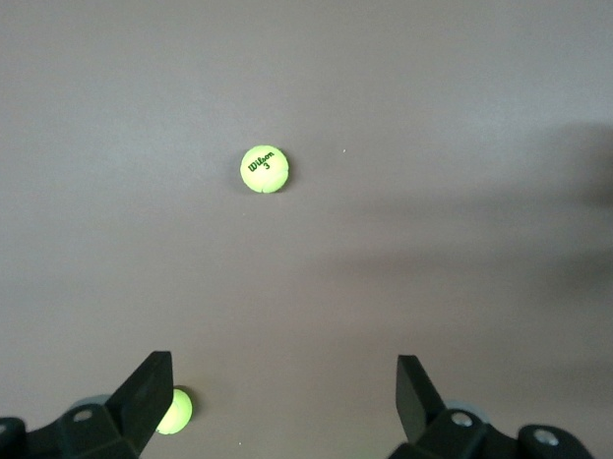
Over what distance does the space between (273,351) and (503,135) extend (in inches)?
19.80

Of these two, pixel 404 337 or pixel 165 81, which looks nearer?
pixel 165 81

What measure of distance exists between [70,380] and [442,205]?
26.82 inches

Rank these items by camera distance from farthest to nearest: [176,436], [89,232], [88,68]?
[176,436], [89,232], [88,68]

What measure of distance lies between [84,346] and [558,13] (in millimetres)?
903

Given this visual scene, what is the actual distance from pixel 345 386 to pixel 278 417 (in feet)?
0.420

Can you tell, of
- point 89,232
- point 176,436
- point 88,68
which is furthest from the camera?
point 176,436

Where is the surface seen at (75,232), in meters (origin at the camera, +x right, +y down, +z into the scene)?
(-0.365, 0.005, 0.601)

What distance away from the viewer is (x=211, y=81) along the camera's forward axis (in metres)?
0.567

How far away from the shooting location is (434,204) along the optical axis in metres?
0.598

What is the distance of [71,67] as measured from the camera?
56.2cm

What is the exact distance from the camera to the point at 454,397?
25.59 inches

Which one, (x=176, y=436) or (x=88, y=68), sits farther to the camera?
(x=176, y=436)

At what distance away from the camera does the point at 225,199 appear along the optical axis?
59.4 centimetres

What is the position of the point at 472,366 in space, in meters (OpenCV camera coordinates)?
(0.283, 0.233, 0.641)

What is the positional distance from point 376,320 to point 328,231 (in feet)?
0.559

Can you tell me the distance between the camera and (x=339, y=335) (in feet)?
2.069

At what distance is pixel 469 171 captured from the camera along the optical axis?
0.590 m

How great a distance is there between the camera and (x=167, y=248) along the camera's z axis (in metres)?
0.605

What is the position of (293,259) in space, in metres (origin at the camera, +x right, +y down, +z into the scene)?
(-0.020, 0.049, 0.610)

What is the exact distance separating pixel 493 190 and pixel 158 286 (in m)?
0.554

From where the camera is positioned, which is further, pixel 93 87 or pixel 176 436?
pixel 176 436

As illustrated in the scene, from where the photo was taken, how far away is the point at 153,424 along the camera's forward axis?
13.3cm
